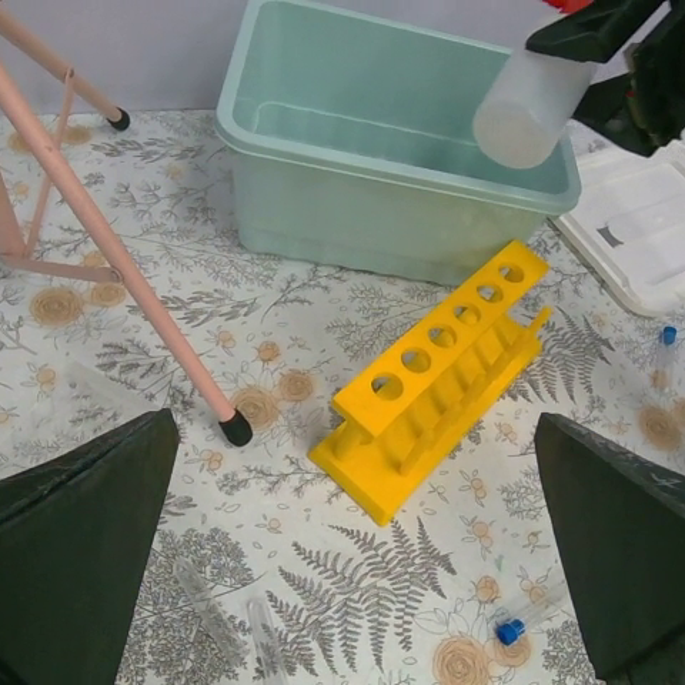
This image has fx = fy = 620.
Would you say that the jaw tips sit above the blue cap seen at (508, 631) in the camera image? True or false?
true
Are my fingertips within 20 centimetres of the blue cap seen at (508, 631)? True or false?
false
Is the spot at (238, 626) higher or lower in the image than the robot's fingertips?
lower
